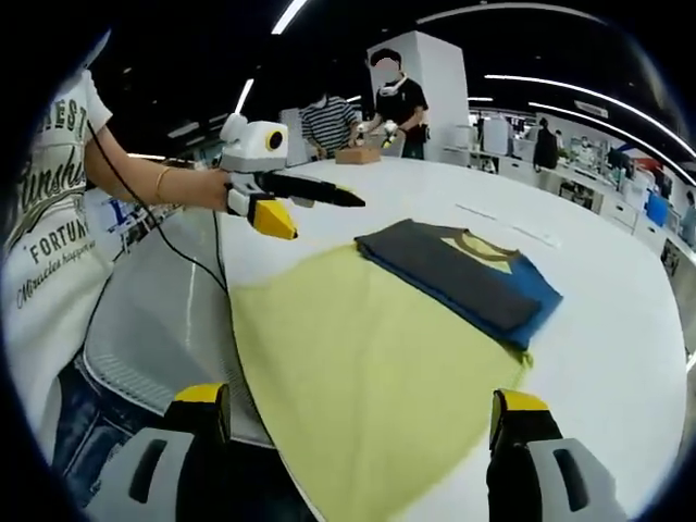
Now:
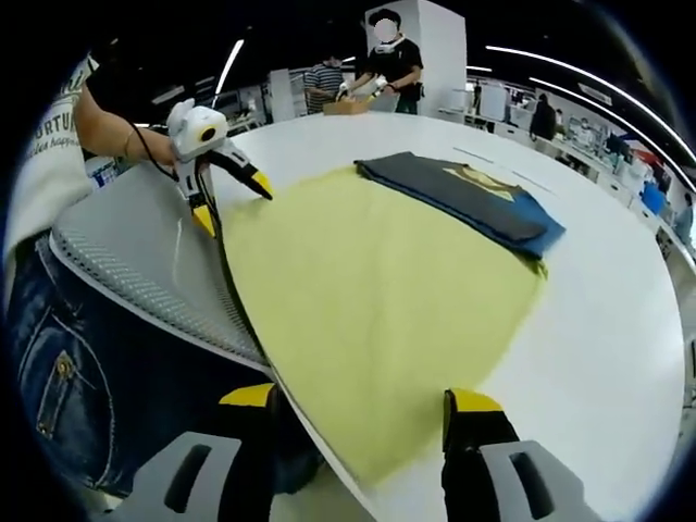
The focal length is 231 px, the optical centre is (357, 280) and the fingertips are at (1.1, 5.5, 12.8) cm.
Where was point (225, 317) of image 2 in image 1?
[240, 408]
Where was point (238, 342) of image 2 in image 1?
[252, 431]
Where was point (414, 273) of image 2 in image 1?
[397, 376]
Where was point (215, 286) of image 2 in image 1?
[228, 371]
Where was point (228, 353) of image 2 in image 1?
[244, 440]
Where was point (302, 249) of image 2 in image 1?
[301, 347]
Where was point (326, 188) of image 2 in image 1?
[326, 270]
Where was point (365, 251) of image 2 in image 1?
[356, 351]
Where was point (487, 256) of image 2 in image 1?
[470, 354]
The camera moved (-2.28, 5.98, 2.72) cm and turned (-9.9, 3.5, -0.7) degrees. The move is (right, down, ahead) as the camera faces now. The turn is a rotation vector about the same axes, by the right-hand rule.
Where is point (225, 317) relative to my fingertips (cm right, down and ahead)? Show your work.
Same point in image 1: (240, 408)
Lens distortion: too large to triangulate
Estimated depth ≈ 15.8 cm
Right of the camera ≈ -10.3 cm
Down from the camera ≈ 2.8 cm
From the fingertips = (right, down, depth) − fingertips = (-10.3, 2.8, 15.8) − (1.1, 5.5, 12.8) = (-11.4, -2.7, 3.0) cm
Would the fingertips close on that exact spot? no
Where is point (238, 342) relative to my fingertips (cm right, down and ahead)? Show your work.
Same point in image 1: (252, 431)
Lens distortion: too large to triangulate
Estimated depth ≈ 14.4 cm
Right of the camera ≈ -8.4 cm
Down from the camera ≈ 4.3 cm
From the fingertips = (right, down, depth) − fingertips = (-8.4, 4.3, 14.4) − (1.1, 5.5, 12.8) = (-9.5, -1.2, 1.6) cm
Would the fingertips close on that exact spot? no
